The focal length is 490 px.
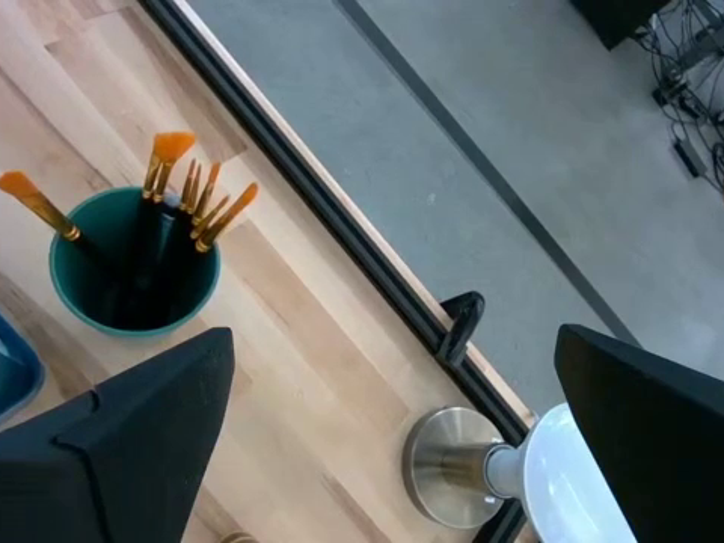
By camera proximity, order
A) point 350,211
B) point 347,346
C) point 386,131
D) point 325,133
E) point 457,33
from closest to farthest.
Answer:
point 347,346, point 350,211, point 325,133, point 386,131, point 457,33

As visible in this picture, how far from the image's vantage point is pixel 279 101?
1517 mm

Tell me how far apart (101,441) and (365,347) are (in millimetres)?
386

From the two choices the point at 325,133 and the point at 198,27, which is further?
the point at 325,133

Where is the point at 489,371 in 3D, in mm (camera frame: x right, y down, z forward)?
(123, 96, 474)

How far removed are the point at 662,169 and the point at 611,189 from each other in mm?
404

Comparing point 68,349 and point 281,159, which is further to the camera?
point 281,159

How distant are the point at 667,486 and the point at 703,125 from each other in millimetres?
3036

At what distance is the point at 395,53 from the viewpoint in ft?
5.854

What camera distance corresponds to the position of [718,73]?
8.515 ft

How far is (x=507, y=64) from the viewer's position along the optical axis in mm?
2018

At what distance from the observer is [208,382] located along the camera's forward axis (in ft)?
0.305

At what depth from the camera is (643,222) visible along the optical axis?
2.058 meters

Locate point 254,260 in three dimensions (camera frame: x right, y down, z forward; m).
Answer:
(-0.094, -0.010, 0.428)

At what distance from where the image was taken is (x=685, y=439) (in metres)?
0.072

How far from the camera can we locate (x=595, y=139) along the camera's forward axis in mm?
2096

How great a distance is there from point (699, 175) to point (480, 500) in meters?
2.502
